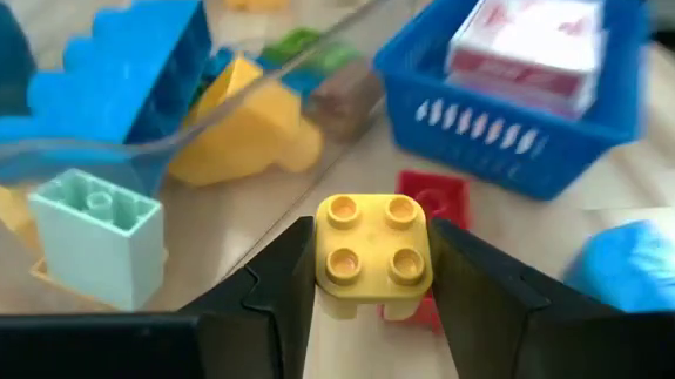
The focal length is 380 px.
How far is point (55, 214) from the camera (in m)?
0.109
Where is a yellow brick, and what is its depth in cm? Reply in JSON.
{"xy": [372, 244], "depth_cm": 10.3}
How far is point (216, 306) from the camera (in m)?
0.059
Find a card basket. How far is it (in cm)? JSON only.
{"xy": [514, 133], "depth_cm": 16.7}
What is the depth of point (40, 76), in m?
0.161
